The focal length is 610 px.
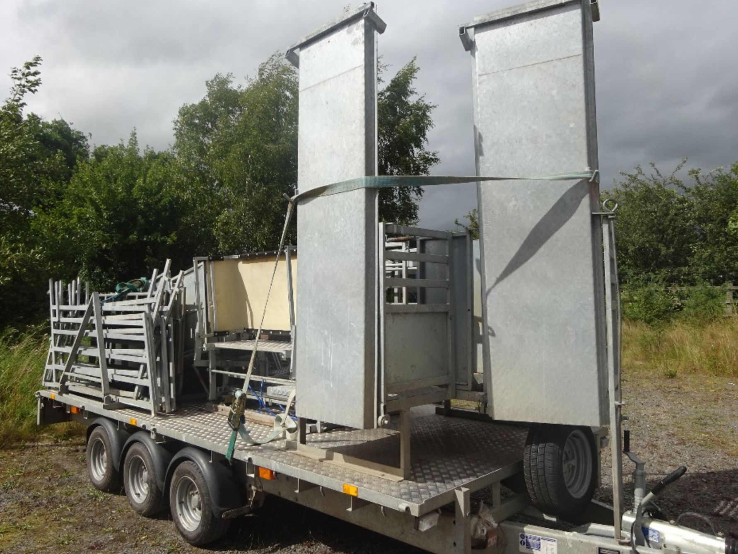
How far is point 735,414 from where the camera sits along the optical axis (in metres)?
9.10

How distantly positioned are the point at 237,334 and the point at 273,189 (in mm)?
10865

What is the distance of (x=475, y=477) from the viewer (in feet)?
12.4

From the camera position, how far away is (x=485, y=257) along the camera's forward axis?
395 centimetres

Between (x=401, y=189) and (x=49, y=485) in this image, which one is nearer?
(x=49, y=485)

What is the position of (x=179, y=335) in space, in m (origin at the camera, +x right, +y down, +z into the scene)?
(-1.92, 0.59, 6.15)

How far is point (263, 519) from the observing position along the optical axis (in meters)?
5.48

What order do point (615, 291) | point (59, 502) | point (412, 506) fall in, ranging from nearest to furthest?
1. point (412, 506)
2. point (615, 291)
3. point (59, 502)

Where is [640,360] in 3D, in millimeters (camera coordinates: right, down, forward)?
(6125, 1879, 13651)

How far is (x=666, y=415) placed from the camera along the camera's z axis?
919cm

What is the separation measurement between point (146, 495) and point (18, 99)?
42.4ft

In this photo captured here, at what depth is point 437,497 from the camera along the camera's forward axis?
339 centimetres

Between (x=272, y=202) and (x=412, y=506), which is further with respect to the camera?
(x=272, y=202)

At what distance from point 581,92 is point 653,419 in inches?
269

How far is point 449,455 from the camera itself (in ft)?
14.5

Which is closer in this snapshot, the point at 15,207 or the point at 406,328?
the point at 406,328

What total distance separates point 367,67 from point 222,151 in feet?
52.1

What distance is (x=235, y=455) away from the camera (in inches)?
179

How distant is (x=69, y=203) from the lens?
17.2 meters

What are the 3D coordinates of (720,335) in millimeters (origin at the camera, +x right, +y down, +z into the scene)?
(7770, 1292, 13377)

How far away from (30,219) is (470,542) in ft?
50.5

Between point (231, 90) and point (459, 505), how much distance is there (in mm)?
22300

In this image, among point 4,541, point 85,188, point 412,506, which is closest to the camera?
point 412,506
